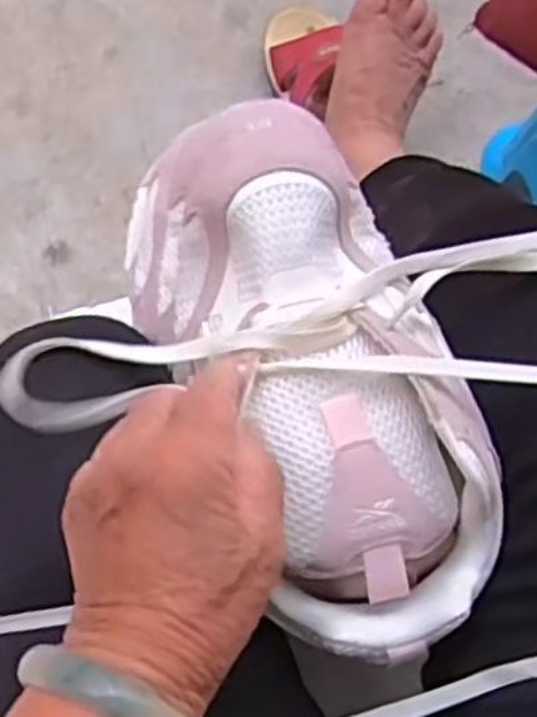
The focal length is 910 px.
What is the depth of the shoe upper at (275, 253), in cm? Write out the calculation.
Edges: (196, 123), (440, 639)
True span ≈ 24.8 cm
Apparent span = sqrt((440 - 196)^2 + (639 - 123)^2) = 571 px
Distance = focal length * true span / apparent span = 910 * 24.8 / 571 = 39.5 cm
